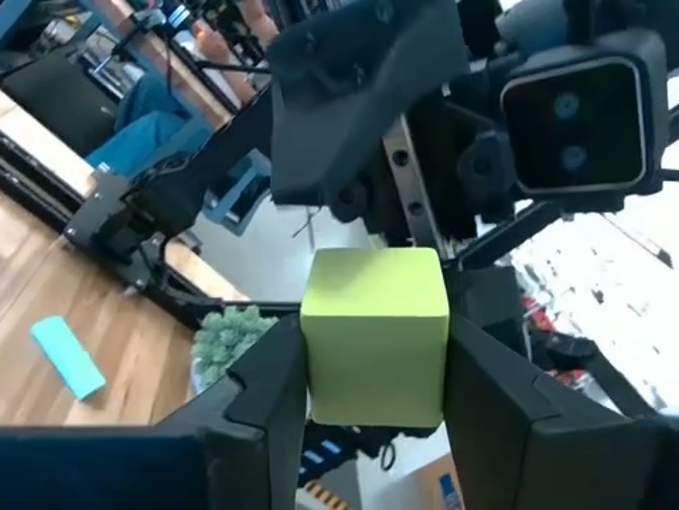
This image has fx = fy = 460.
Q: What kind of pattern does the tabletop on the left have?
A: The tabletop has a wood grain pattern with visible planks.
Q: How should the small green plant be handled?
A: Gently, by its pot rather than its leaves.
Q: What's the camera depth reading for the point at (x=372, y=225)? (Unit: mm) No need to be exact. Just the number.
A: 190
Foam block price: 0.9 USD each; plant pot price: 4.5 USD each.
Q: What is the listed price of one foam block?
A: One foam block is listed at 0.9 USD.
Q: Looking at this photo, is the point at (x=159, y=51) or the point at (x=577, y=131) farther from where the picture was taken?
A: point at (x=159, y=51)
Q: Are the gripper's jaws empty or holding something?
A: The jaws are holding a block between them.
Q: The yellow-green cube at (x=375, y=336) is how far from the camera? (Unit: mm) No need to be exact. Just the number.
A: 97
